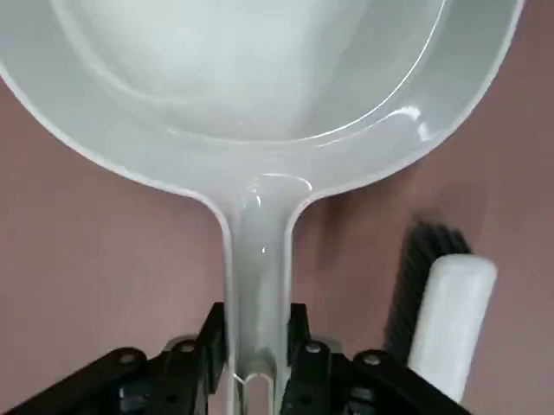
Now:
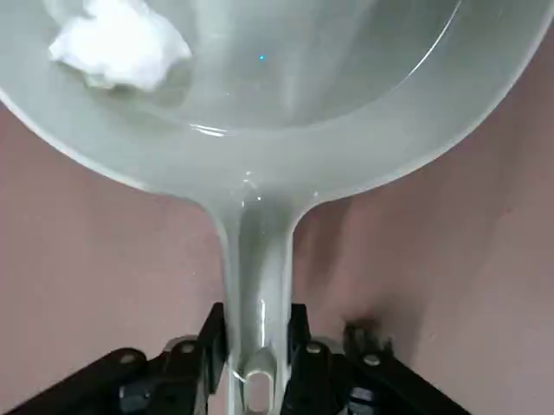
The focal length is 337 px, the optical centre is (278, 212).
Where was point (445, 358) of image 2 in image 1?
[505, 262]
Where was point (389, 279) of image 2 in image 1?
[458, 170]
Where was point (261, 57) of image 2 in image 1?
out of view
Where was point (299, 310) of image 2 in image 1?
on the gripper
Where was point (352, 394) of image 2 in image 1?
on the gripper
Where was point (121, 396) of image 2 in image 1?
on the gripper
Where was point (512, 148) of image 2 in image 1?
out of view
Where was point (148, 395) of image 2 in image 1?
on the gripper
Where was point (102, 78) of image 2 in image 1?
out of view
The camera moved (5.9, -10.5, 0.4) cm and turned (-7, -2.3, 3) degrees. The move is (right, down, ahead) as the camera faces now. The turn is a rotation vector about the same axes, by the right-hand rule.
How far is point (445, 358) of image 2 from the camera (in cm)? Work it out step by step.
Same point in image 1: (505, 262)
Lens distortion: small
With the camera's turn undone = (505, 262) rotated by (7, 2.3, -3) degrees = (524, 209)
Parallax in y = 209 - 358 = -149 px
Pixels from centre = 209 - 212 = -3 px
Depth = (focal length * move down - pixels from centre * move ahead) / parallax = (337 * (-10.5) - (-3) * 0.4) / (-149) = (-3538.5 - (-1.2)) / (-149) = -3537.3 / (-149) = 23.7 cm
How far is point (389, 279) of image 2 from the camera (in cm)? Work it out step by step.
Same point in image 1: (458, 170)
Lens distortion: small
With the camera's turn undone = (458, 170) rotated by (7, 2.3, -3) degrees = (477, 116)
Parallax in y = 116 - 279 = -163 px
Pixels from centre = 116 - 212 = -96 px
Depth = (focal length * move down - pixels from centre * move ahead) / parallax = (337 * (-10.5) - (-96) * 0.4) / (-163) = (-3538.5 - (-38.4)) / (-163) = -3500.1 / (-163) = 21.5 cm
